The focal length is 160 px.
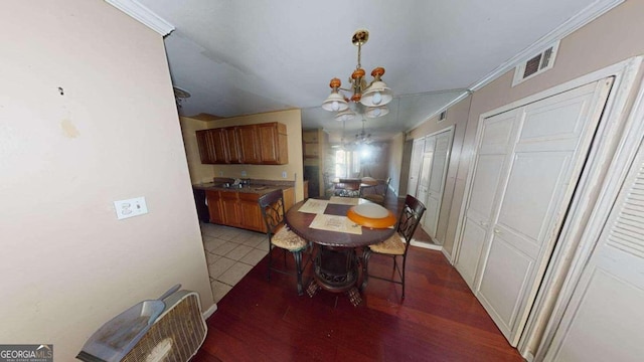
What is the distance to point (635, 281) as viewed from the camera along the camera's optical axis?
2.66 feet

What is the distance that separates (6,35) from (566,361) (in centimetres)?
335

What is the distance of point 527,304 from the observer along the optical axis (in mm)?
1204

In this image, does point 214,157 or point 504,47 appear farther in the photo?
point 214,157

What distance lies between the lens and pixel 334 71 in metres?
1.67

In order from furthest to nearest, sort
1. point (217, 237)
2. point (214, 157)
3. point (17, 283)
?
point (214, 157)
point (217, 237)
point (17, 283)

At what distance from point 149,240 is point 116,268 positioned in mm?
192

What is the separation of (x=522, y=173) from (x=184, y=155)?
2680mm

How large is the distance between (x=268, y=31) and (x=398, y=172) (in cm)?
502

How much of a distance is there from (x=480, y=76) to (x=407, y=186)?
3.64 meters

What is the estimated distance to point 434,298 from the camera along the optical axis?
1.71 meters

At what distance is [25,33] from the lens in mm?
703

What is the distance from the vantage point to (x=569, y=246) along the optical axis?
102cm

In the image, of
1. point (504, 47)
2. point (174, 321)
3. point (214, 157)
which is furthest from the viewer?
point (214, 157)

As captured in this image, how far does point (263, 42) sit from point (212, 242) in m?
2.91

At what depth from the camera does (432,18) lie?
3.45 ft

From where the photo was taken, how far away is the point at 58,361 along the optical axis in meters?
0.88

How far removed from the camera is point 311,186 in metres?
4.53

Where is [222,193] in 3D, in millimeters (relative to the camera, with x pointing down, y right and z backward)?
(236, -1859, -3041)

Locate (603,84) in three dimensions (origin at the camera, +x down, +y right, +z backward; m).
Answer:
(-0.54, 1.57, -0.90)

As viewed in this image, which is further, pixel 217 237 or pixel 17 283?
pixel 217 237

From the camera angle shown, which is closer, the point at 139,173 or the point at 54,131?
the point at 54,131

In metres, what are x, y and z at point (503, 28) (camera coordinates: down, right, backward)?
(-1.05, 1.25, -1.12)
